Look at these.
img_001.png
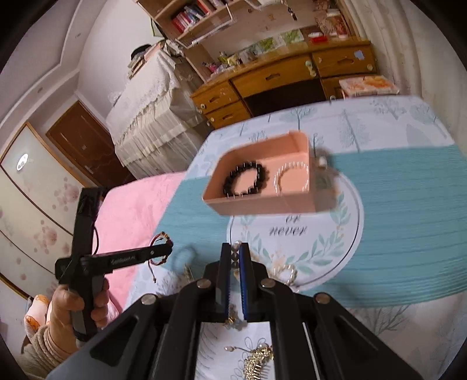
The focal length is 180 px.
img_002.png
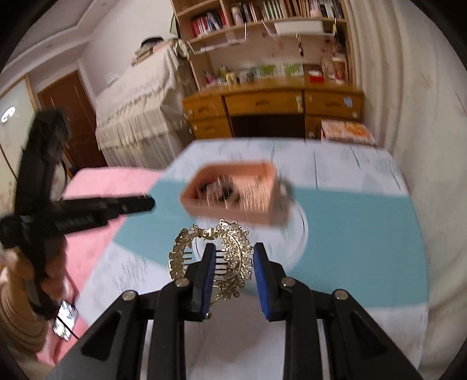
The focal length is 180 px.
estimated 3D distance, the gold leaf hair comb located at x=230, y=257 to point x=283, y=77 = 56.3in
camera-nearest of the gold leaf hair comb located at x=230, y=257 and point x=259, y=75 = the gold leaf hair comb located at x=230, y=257
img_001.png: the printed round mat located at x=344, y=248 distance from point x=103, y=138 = 144.6in
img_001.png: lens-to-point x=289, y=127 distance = 14.4in
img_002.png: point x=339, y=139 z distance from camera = 25.2in
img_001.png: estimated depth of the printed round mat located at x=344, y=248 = 6.8in
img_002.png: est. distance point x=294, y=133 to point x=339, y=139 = 17.7in
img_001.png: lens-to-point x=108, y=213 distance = 48.2in
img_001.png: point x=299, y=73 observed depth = 28.1in
